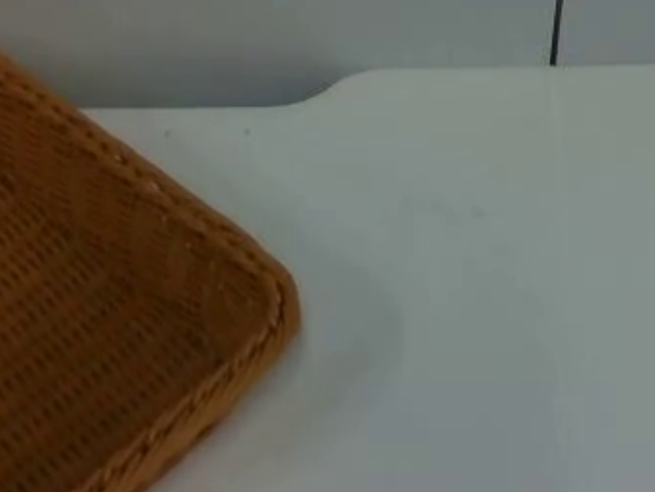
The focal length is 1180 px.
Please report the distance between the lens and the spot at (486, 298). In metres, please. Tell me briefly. The depth is 0.587 m.
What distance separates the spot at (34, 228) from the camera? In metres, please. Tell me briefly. About 0.630 m.
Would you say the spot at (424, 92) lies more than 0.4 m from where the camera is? yes
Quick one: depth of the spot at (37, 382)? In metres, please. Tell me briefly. About 0.569 m.
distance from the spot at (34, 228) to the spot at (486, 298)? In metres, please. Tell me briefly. Best guess: 0.237 m.
